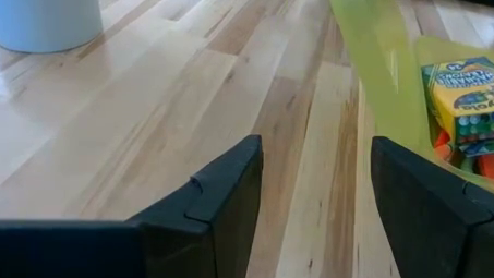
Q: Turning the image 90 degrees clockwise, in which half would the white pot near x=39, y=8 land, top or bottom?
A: top
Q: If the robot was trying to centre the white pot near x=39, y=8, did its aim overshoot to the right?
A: yes
